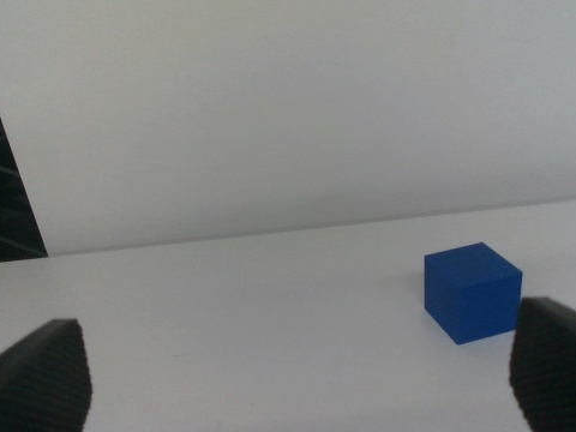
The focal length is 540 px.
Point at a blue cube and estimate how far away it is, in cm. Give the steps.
Location: (473, 281)
Opposite edges: (425, 303), (521, 281)
Size in pixels = √((521 - 425)² + (303 - 281)²) = 98 px
Actual size ≈ 7.5 cm
Depth = focal length · actual size / size in pixels = 540 · 7.5 / 98 = 41.3 cm
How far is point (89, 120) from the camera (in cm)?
58.3
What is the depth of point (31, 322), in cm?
49.1
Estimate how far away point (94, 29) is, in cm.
54.4
